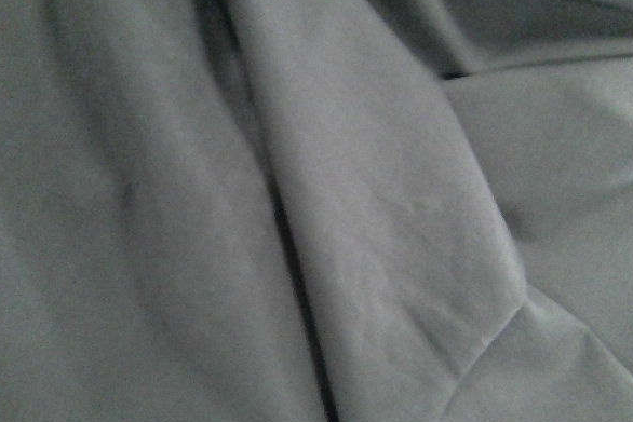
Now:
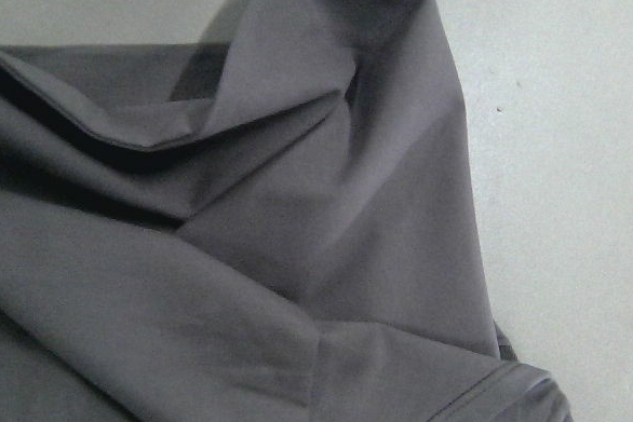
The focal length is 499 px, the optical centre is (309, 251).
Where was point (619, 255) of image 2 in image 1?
out of view
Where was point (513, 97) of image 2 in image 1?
out of view
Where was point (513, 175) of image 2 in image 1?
out of view
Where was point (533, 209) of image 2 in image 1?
out of view
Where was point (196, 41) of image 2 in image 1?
out of view
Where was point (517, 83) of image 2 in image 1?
out of view
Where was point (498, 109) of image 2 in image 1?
out of view
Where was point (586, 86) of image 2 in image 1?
out of view
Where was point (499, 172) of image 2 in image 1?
out of view
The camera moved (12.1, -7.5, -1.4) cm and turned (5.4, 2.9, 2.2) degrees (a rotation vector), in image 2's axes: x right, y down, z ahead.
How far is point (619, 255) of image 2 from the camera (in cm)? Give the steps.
Match in image 1: out of view, so can't triangulate
Depth ≈ 27.0 cm
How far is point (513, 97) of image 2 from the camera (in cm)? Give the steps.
Match in image 1: out of view, so can't triangulate
Depth ≈ 26.4 cm
